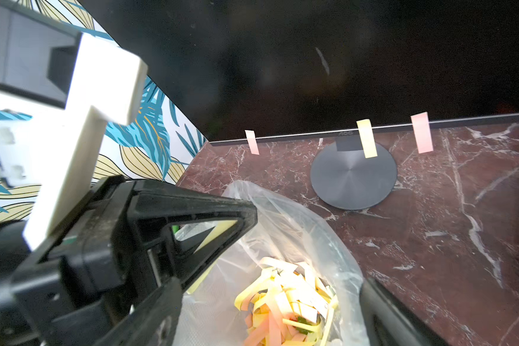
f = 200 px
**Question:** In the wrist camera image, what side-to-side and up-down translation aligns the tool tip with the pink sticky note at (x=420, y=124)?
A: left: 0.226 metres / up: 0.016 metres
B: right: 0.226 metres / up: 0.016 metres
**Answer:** B

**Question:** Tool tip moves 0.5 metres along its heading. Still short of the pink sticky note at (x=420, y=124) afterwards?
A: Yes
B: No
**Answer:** B

